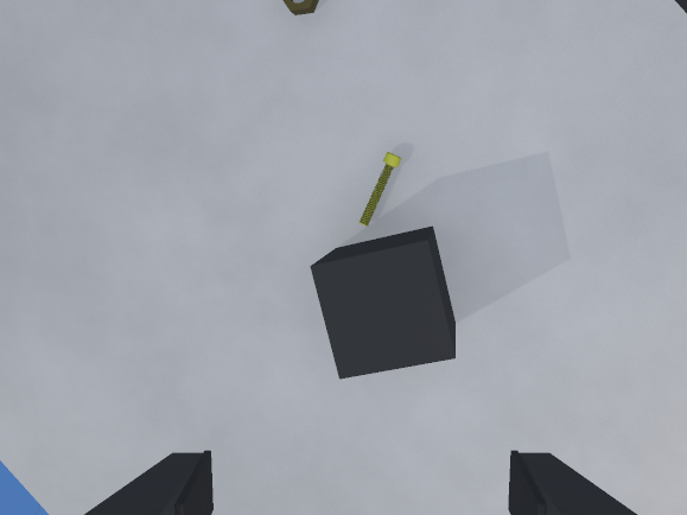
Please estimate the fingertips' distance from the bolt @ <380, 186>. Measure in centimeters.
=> Close to 15.1 cm.
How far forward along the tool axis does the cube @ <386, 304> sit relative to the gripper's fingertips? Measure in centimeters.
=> I'd say 9.2 cm.
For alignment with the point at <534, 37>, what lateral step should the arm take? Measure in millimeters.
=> About 77 mm right.
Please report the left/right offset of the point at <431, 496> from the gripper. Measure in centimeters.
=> Close to 3.6 cm right.
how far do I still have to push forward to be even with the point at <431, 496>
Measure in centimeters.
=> Around 13.8 cm to go.
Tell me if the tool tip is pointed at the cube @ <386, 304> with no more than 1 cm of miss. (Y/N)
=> N
